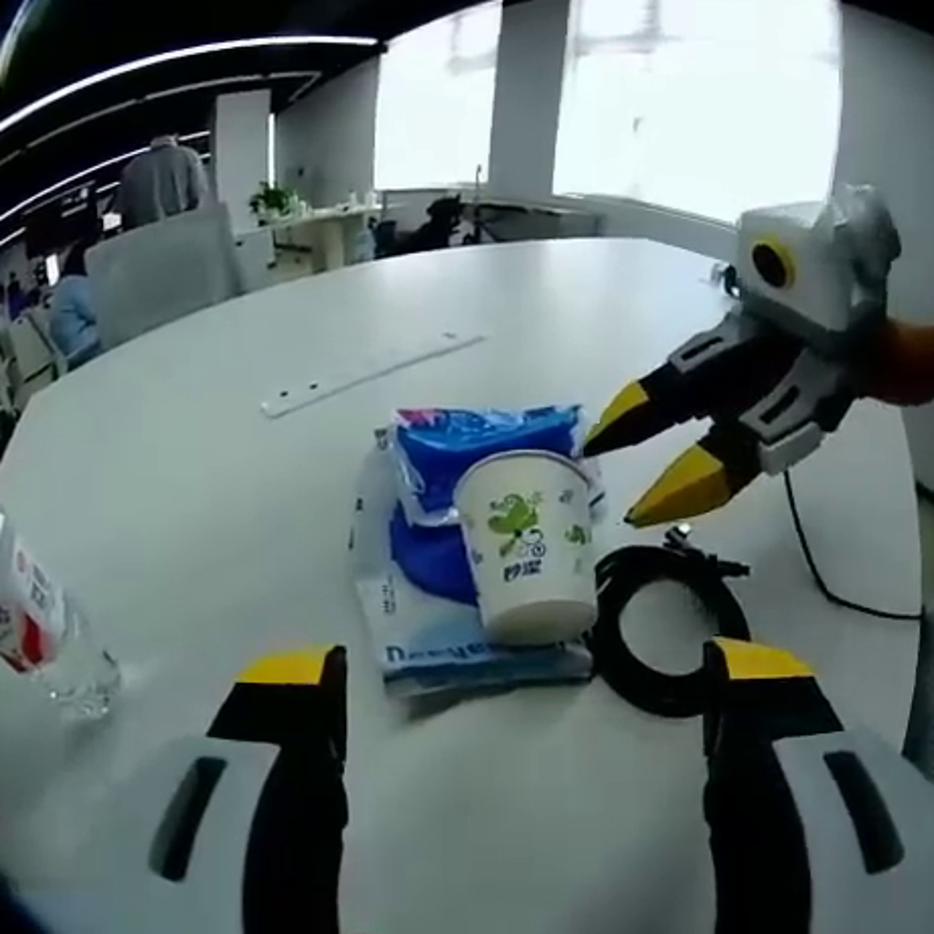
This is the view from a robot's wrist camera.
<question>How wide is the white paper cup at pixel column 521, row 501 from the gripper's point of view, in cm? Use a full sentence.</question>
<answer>The width of the white paper cup at pixel column 521, row 501 is 5.6 cm.</answer>
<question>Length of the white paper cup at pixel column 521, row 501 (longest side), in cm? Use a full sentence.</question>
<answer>Physically, the white paper cup at pixel column 521, row 501 is about 9.4 cm in length.</answer>
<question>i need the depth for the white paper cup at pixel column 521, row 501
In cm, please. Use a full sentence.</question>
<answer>The distance from the camera to the white paper cup at pixel column 521, row 501 is 19.9 cm.</answer>
